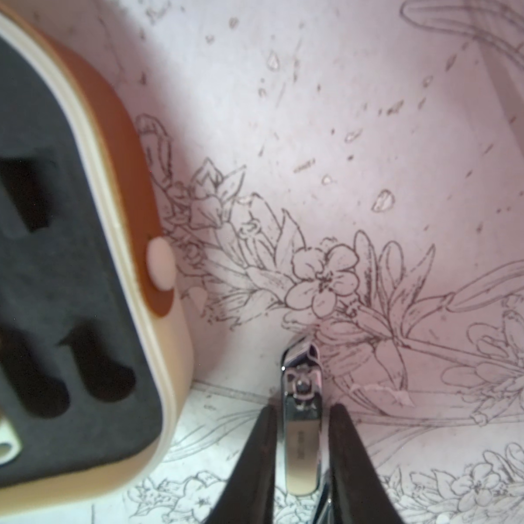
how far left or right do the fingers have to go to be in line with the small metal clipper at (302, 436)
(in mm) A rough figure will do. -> 1mm to the left.
